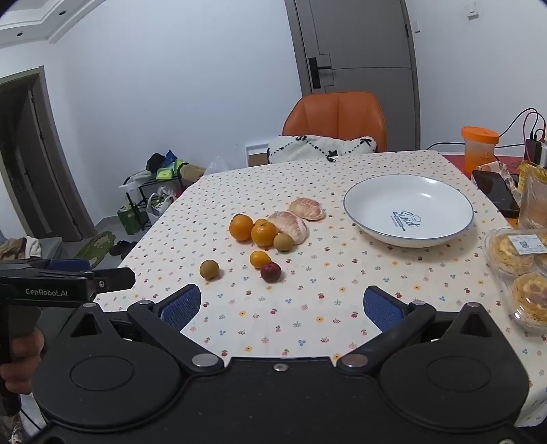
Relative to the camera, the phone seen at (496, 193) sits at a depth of 0.363 m.
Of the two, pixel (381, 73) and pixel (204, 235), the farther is pixel (381, 73).
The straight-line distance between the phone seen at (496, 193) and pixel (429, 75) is 1.435 m.
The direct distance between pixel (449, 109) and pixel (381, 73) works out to 0.603 m.
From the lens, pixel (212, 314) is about 0.285 m away.
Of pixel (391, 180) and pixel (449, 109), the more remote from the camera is pixel (449, 109).
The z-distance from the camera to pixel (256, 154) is 1.860 m.
